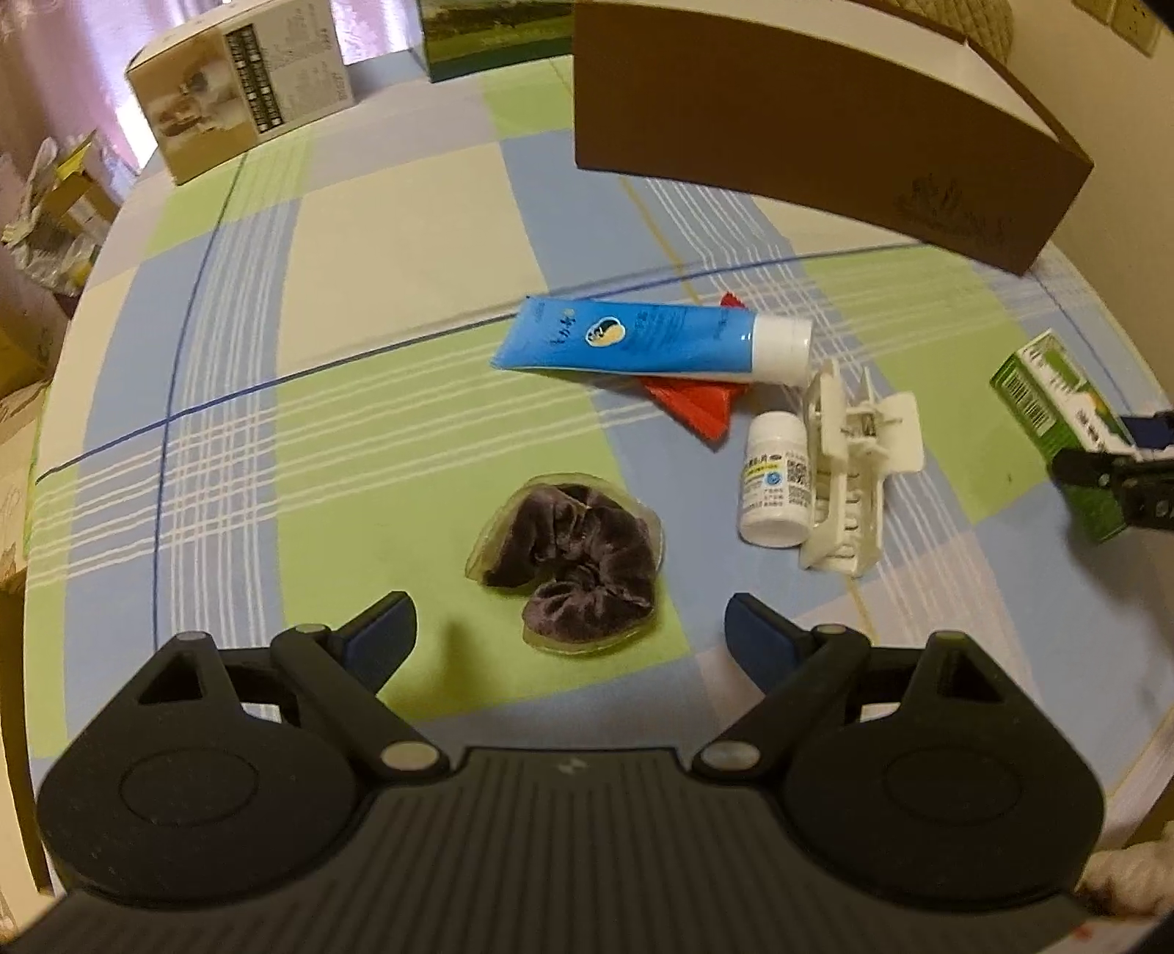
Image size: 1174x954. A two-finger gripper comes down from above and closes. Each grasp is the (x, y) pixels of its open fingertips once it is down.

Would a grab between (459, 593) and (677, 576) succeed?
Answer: Yes

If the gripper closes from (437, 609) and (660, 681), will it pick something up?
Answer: No

